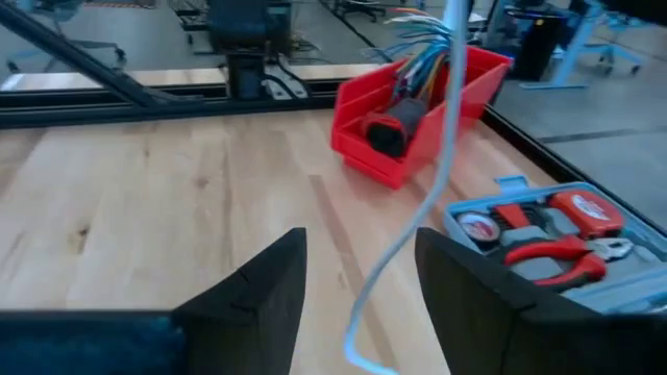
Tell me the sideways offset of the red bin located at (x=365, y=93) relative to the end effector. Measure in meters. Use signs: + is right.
0.027
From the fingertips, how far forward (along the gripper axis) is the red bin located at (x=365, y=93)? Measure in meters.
0.313
